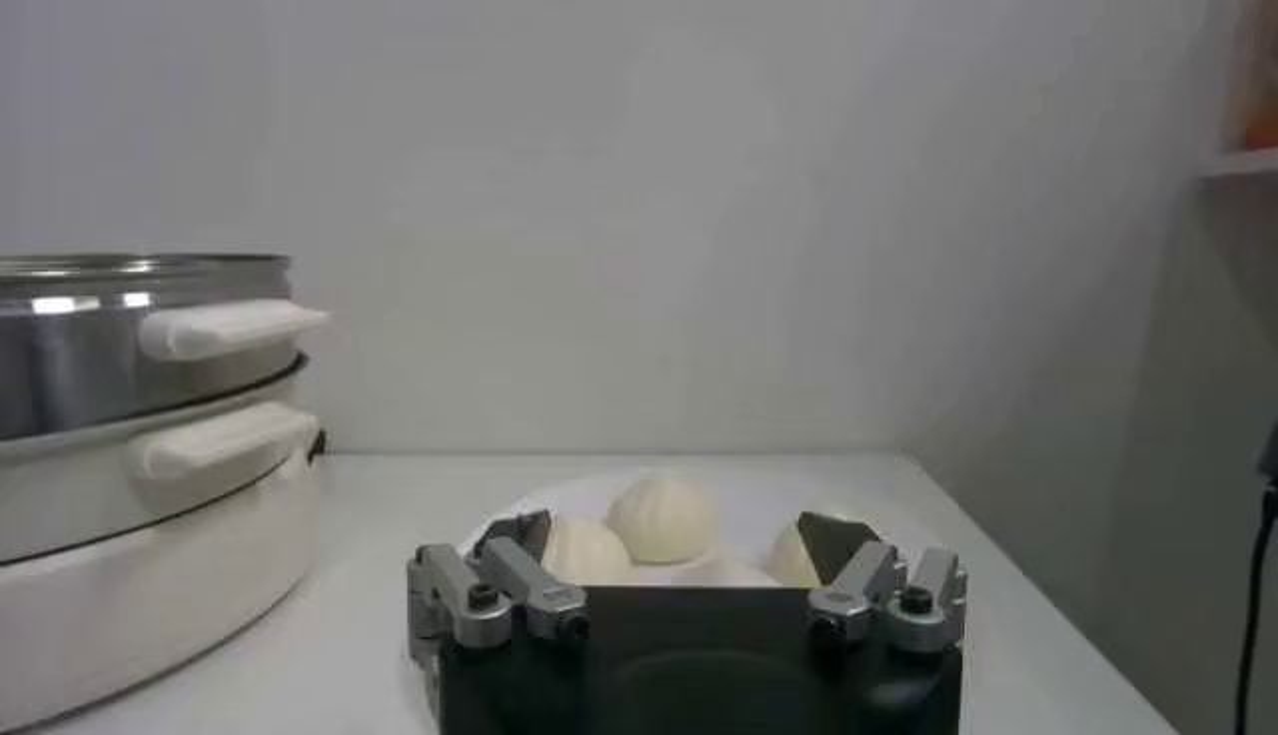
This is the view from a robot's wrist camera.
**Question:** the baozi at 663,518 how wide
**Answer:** Somewhere near 7.2 cm.

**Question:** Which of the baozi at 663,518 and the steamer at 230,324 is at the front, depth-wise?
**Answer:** The steamer is the nearer one.

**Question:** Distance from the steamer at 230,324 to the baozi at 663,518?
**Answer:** About 26.9 cm apart.

